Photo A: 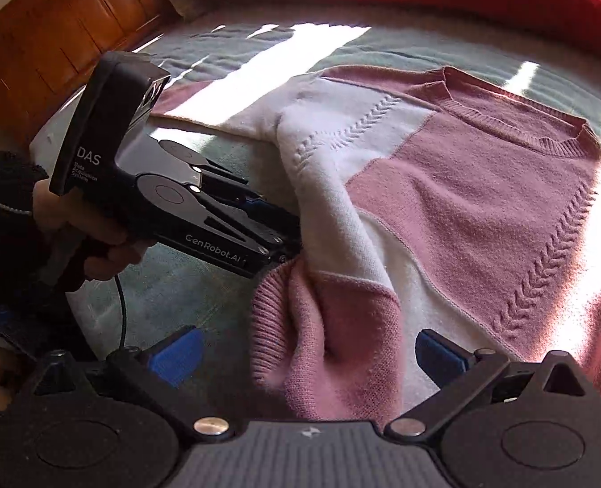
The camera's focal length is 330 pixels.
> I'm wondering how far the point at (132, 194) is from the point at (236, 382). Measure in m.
The vector from the point at (236, 382) to the point at (132, 194) has a length of 0.158 m.
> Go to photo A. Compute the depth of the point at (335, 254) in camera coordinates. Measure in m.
The depth of the point at (335, 254) is 0.206 m.
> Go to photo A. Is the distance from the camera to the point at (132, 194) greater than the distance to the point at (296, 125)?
No.
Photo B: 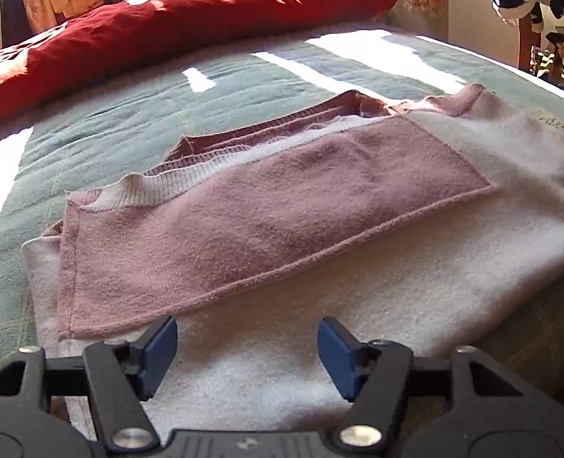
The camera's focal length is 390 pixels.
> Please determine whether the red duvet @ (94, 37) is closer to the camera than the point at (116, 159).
No.
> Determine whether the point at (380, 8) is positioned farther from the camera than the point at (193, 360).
Yes.
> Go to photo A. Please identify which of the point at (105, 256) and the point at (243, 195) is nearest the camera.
Comparing the point at (105, 256) and the point at (243, 195), the smaller distance from the camera belongs to the point at (105, 256).
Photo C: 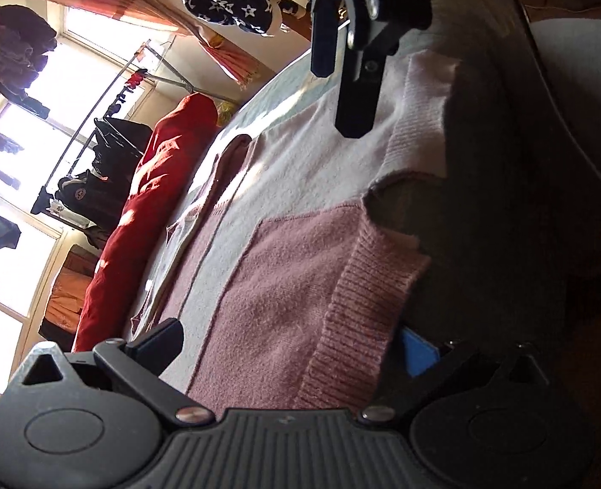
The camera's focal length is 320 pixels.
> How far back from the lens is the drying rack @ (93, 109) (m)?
The drying rack @ (93, 109) has a depth from the camera of 1.639 m.
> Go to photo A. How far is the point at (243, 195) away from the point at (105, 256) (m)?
The distance separating the point at (243, 195) and the point at (105, 256) is roughly 0.117 m.
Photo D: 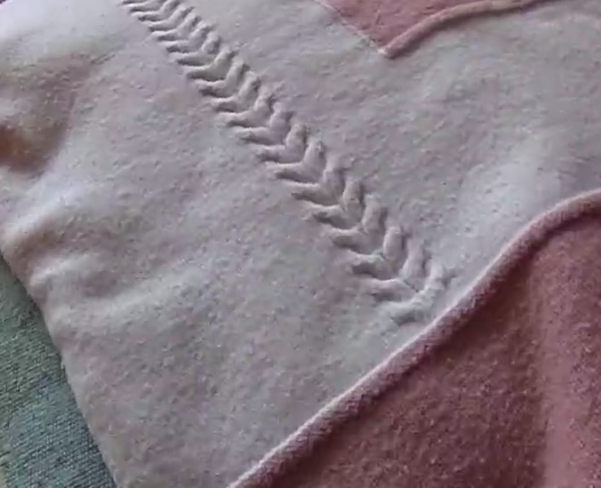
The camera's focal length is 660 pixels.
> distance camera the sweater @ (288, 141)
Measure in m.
The camera depth at the sweater @ (288, 141) is 0.220 m.
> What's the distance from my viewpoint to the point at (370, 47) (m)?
From the viewpoint of this photo, the point at (370, 47) is 0.243 m away.
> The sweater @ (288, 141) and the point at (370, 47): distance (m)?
A string stretched from the sweater @ (288, 141) to the point at (370, 47) would measure 0.055 m.
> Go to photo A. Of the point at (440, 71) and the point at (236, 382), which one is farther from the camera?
Of the point at (236, 382) and the point at (440, 71), the one with the larger depth is the point at (440, 71).
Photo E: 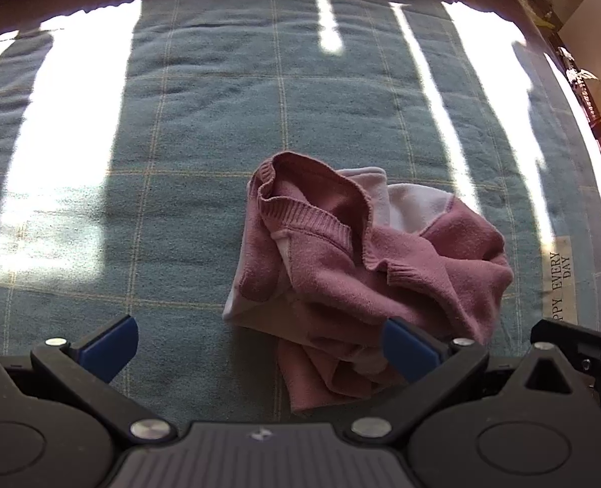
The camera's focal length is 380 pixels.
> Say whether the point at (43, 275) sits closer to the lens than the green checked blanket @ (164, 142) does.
Yes.
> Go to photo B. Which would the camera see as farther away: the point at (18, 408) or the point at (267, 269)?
Comparing the point at (267, 269) and the point at (18, 408), the more distant object is the point at (267, 269).
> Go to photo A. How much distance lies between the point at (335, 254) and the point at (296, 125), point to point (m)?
The distance separating the point at (335, 254) and the point at (296, 125) is roughly 0.186 m.
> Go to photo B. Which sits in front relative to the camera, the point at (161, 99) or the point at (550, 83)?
Comparing the point at (161, 99) and the point at (550, 83), the smaller distance from the camera belongs to the point at (161, 99).
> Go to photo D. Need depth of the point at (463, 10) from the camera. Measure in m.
The depth of the point at (463, 10) is 0.248 m.
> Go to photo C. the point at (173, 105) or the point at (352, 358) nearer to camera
Between the point at (173, 105) and the point at (352, 358), the one more in the foreground is the point at (352, 358).
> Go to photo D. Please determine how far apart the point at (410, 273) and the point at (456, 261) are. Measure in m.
Going straight from the point at (410, 273) to the point at (456, 261) covers 0.014 m.
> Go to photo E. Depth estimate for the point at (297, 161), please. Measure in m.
The point at (297, 161) is at a depth of 0.346 m.
